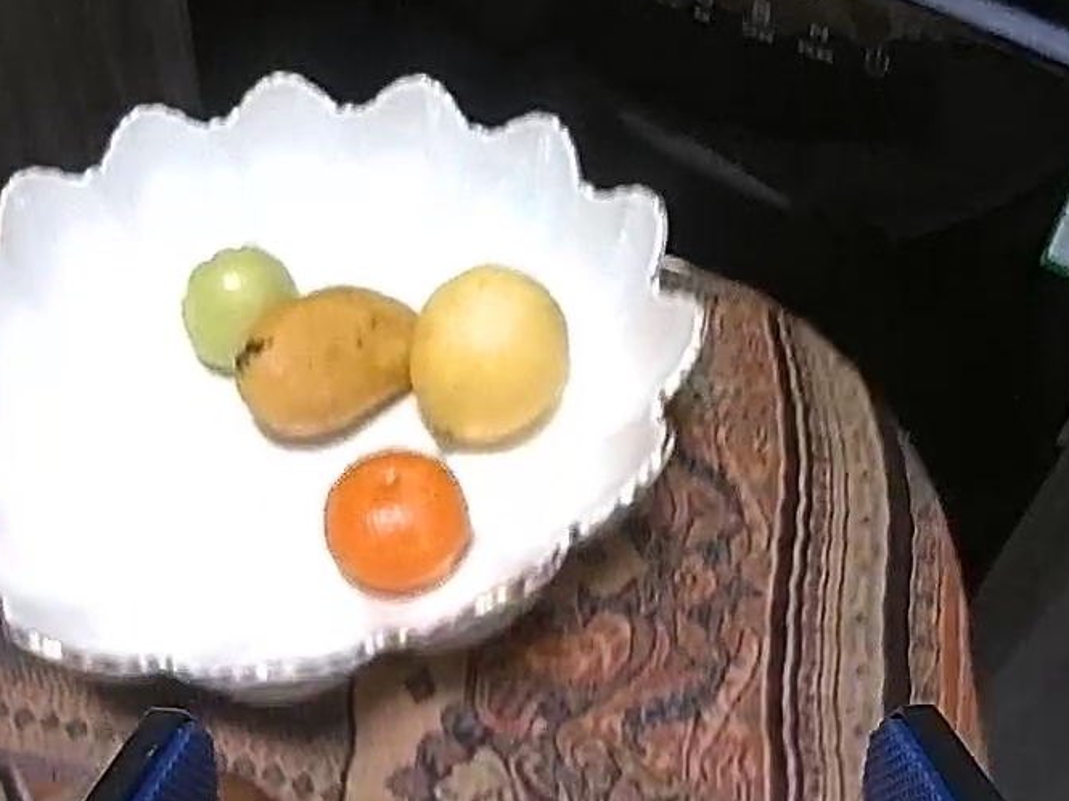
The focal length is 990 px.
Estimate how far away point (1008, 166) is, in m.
0.381
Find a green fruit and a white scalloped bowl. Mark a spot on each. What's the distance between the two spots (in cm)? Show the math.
Green fruit: pixel (233, 288), depth ≈ 35.7 cm
White scalloped bowl: pixel (100, 483), depth ≈ 34.1 cm
Offset in the image plane ≈ 8.7 cm
Depth offset = 35.7 - 34.1 = 1.6 cm
Total distance = √(offset in the image plane² + depth offset²) = √(8.7² + 1.6²) = 8.8 cm
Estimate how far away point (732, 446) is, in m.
0.376
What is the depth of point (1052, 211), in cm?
38.1
